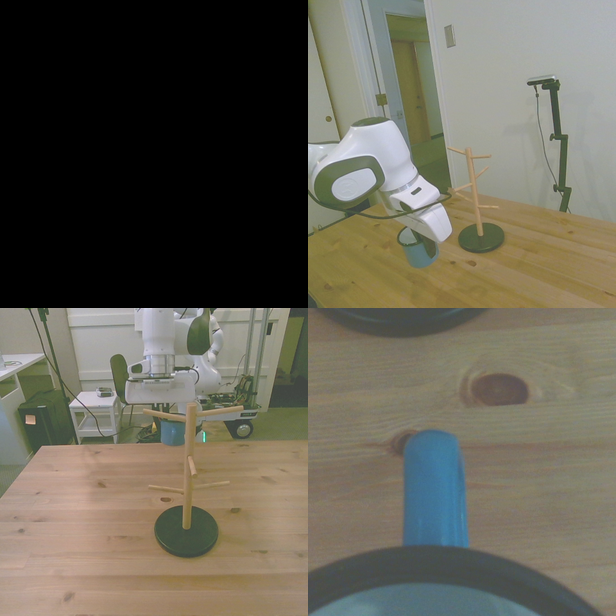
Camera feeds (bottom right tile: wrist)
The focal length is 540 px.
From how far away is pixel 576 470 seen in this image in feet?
0.949

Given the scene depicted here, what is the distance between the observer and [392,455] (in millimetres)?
295

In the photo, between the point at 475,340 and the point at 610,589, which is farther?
the point at 475,340

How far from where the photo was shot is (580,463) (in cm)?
29.0

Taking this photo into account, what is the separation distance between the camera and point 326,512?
0.290 metres

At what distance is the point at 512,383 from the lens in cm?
30.2

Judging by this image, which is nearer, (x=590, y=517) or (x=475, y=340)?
(x=590, y=517)

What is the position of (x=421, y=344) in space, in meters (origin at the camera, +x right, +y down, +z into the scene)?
(-0.023, -0.067, 0.310)

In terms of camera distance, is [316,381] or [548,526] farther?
[316,381]

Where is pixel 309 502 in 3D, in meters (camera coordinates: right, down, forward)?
(-0.080, 0.021, 0.292)

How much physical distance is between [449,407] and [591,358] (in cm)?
8.4

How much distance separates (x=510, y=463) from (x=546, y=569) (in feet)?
0.191

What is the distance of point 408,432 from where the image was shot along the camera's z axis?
0.298m

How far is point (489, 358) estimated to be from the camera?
1.004ft

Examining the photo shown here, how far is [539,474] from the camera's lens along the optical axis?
0.951 feet

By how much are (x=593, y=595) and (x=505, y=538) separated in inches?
2.04

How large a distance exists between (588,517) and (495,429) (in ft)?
0.222

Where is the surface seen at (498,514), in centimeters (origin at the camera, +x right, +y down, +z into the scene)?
(1.9, 2.8, 28.6)

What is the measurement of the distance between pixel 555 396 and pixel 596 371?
0.028 meters

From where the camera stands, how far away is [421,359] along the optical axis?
1.009ft

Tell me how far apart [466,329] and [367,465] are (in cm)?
9.5
